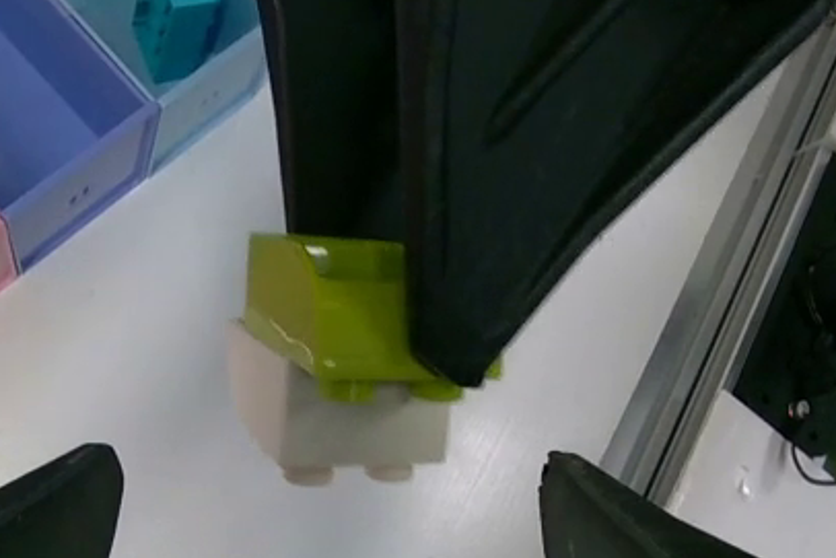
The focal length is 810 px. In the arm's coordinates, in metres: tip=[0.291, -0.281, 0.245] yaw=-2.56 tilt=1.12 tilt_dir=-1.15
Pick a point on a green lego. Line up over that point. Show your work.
Green lego: at (326, 299)
Where the gripper would land: (319, 470)
Gap right in the image: about -0.008 m
Gap up in the image: about 0.023 m
Image right, in the arm's axes = (cos(yaw), sin(yaw)) = (cos(-2.56), sin(-2.56)) = (-0.836, -0.549)
Image up, in the arm's axes = (-sin(yaw), cos(yaw)) = (0.549, -0.836)
Move = gap right * image right + gap up * image up = -0.008 * (-0.836, -0.549) + 0.023 * (0.549, -0.836) = (0.019, -0.015) m
Target = tip + move = (0.291, -0.281) + (0.019, -0.015) = (0.310, -0.296) m
Distance to move = sqrt(0.019^2 + (-0.015)^2) = 0.024 m
Lined up before the move (within 0.02 m)? 0.024 >= 0.02, so no
